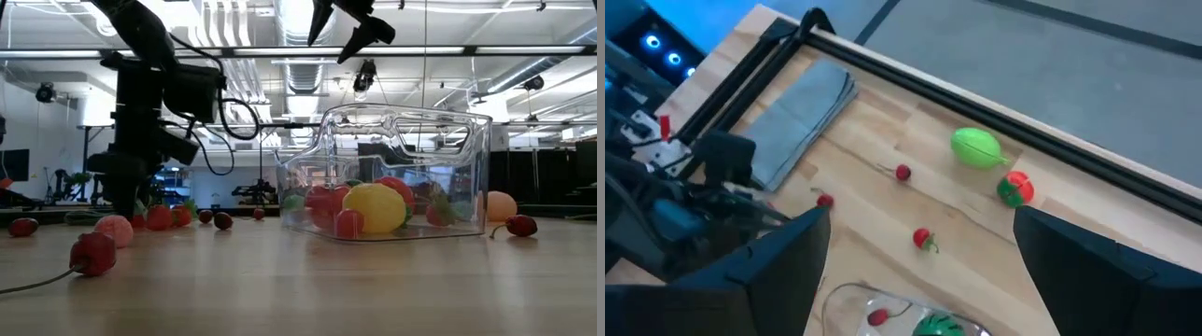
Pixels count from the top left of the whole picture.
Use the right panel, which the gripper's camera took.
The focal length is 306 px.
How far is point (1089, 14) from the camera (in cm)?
148.8
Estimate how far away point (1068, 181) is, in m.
0.391
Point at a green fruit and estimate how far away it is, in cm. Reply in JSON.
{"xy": [976, 148], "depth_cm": 39.4}
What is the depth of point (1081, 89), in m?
1.340
